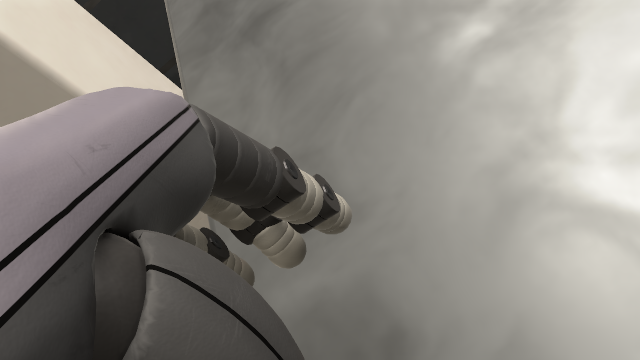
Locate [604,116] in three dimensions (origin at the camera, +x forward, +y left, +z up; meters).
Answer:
(0.217, -0.104, 0.023)

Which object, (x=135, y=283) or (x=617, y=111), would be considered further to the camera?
(x=617, y=111)

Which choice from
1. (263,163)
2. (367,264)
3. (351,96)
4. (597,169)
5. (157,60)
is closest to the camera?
(263,163)

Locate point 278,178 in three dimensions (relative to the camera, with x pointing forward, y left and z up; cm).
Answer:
(15.9, 1.1, 0.0)

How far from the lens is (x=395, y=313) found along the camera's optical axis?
0.226 metres

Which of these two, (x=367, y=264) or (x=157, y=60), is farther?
(x=157, y=60)

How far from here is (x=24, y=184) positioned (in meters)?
0.069

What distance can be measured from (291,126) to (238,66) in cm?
9.4

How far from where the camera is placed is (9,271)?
5.9 cm

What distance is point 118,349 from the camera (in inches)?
2.85

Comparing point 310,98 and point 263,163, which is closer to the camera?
point 263,163

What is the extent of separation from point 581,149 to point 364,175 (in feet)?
0.312

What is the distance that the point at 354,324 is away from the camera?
0.235 meters

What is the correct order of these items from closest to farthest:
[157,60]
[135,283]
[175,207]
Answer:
[135,283], [175,207], [157,60]

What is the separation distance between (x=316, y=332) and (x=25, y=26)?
1.229m

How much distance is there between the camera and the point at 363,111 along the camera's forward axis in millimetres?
299

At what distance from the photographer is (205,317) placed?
3.03 inches

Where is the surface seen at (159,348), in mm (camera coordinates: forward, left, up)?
(73, 20, -21)

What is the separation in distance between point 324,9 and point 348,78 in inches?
2.93

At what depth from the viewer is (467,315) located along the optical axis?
0.684 ft

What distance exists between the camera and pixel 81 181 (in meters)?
0.078

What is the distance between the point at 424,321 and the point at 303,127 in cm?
14.0

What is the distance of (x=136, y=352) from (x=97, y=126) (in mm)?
37
